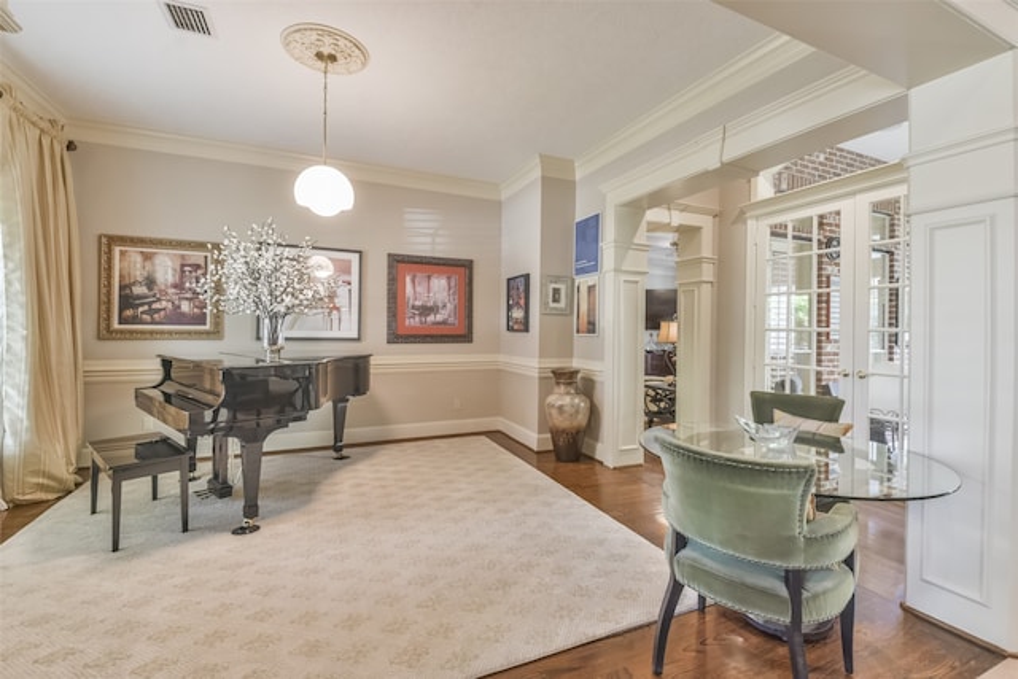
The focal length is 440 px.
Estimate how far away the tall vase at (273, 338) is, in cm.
314.9
